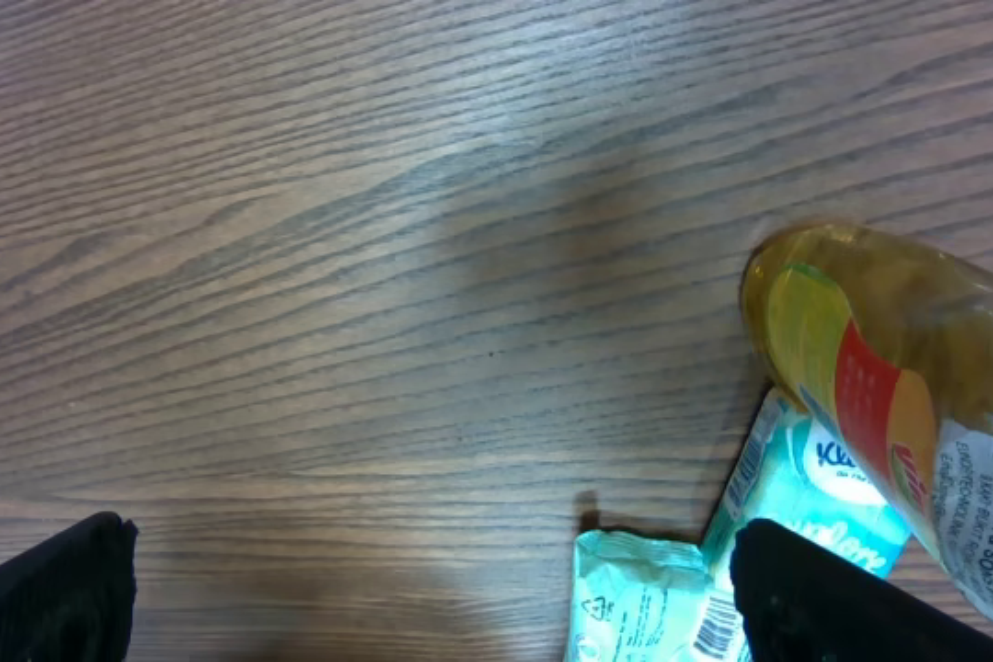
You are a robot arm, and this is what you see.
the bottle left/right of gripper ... Right
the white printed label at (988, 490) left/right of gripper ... Right
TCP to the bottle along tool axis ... 3.4 centimetres
